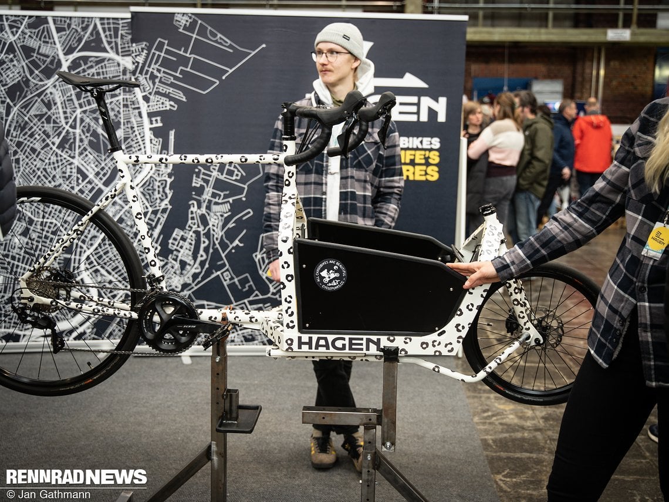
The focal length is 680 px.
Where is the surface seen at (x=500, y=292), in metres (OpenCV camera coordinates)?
(0.66, 0.16, 2.71)

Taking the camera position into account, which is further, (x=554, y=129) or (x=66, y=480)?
(x=554, y=129)

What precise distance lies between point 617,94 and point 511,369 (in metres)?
14.5

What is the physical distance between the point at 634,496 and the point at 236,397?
1.73 m

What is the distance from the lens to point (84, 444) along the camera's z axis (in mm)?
3199

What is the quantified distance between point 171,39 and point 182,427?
7.50 feet

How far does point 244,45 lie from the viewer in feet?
13.6

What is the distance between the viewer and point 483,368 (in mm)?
2551

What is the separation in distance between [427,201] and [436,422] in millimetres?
1459

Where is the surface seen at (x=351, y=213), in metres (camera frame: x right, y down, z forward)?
(0.08, -0.17, 3.07)

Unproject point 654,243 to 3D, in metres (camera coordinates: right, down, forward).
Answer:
(0.83, -0.02, 1.75)

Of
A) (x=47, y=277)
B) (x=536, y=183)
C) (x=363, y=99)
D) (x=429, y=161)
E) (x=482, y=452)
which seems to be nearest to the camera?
(x=363, y=99)

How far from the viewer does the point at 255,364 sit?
14.3 feet

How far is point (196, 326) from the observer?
2373 millimetres

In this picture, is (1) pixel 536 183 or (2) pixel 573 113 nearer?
(1) pixel 536 183

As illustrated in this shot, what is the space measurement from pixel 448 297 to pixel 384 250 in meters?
0.43

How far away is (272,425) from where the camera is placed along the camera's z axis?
11.4ft

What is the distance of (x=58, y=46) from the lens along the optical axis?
13.4 feet

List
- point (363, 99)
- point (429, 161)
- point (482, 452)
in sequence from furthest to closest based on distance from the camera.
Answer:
point (429, 161) → point (482, 452) → point (363, 99)

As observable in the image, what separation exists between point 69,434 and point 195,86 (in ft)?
7.04

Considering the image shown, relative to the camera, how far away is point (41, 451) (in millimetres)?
3119

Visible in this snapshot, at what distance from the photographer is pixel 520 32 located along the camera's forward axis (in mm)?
16250

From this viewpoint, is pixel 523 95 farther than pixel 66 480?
Yes
